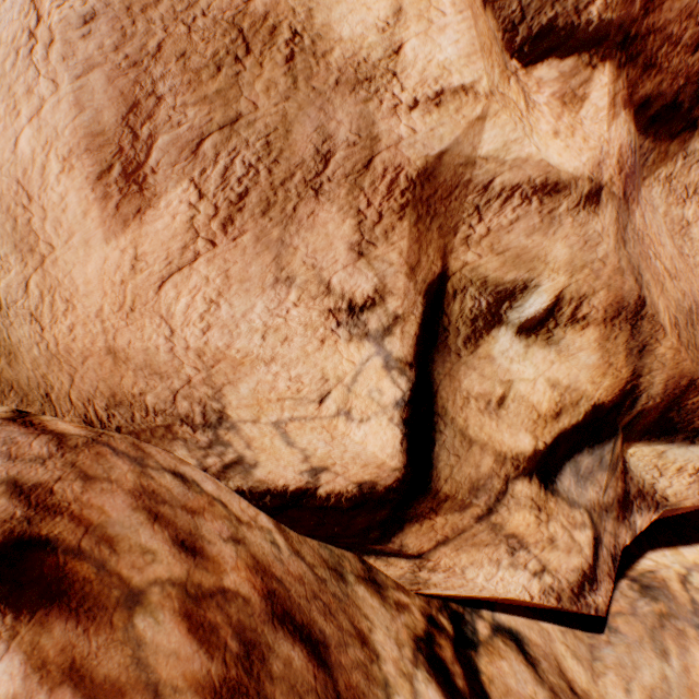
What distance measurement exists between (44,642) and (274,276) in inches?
79.5

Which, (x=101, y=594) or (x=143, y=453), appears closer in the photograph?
(x=101, y=594)

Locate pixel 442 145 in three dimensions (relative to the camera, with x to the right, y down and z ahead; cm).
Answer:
(67, -147, 252)

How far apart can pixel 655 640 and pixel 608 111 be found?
574 centimetres

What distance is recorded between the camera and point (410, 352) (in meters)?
2.63

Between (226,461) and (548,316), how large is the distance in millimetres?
2940

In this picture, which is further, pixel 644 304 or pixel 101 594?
pixel 644 304

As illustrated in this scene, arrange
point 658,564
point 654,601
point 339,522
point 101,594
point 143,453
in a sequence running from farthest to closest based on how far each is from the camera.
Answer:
point 658,564 > point 654,601 > point 339,522 > point 143,453 > point 101,594

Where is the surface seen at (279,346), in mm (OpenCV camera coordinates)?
(-470, -18, 2334)

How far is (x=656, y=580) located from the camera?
4.70 metres

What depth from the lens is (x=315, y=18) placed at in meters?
2.24

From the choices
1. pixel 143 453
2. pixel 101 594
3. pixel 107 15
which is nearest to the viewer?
pixel 101 594

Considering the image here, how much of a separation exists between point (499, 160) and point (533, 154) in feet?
0.81

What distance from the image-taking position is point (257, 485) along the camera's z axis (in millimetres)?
2807

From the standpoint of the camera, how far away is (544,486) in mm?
3170

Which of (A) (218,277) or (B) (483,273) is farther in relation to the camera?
(B) (483,273)

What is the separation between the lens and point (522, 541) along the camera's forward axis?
3.12m

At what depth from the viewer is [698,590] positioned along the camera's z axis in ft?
15.1

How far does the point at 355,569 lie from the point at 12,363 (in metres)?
3.22

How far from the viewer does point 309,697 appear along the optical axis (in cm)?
193

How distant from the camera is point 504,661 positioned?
3389 mm

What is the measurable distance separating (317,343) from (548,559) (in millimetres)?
2930

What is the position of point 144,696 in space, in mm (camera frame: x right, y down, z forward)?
(-859, 1455, 1467)
